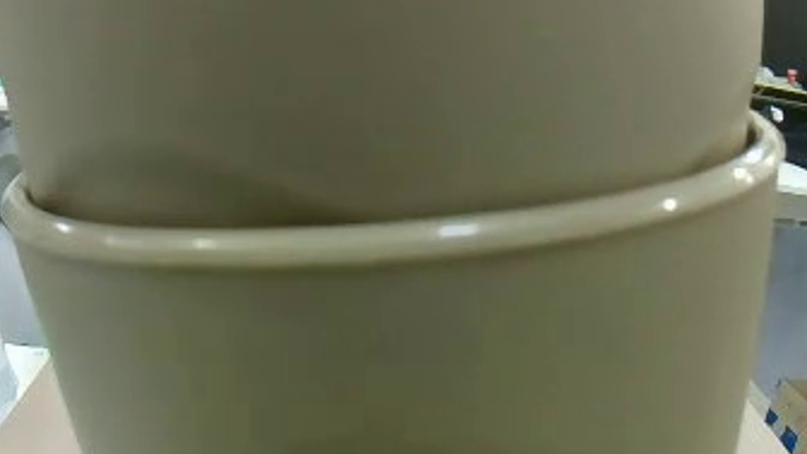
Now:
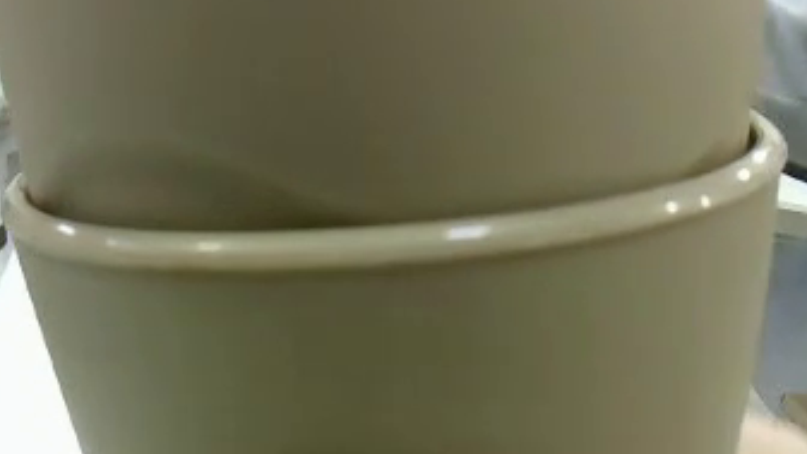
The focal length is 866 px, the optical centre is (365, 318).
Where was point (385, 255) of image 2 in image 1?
moved
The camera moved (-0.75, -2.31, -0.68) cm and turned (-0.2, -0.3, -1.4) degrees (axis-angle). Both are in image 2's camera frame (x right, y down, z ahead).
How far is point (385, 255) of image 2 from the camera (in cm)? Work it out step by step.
In image 1: it moved, so can't triangulate
Depth ≈ 5.8 cm
